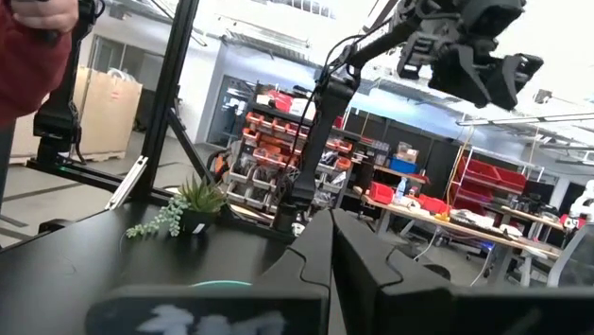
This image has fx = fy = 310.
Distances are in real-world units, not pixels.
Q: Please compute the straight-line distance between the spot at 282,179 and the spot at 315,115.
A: 0.6 ft
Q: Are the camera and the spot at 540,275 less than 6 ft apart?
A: no
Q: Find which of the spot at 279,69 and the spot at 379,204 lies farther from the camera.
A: the spot at 279,69
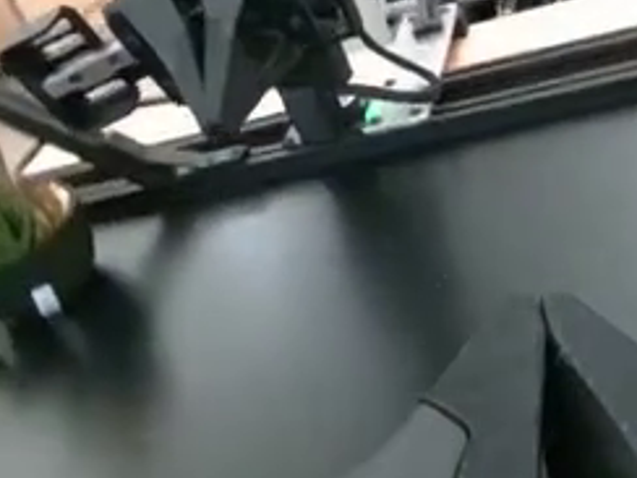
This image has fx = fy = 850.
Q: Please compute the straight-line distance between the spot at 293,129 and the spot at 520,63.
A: 0.6 ft
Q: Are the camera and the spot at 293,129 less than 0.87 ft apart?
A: no
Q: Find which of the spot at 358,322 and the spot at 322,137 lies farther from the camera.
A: the spot at 322,137
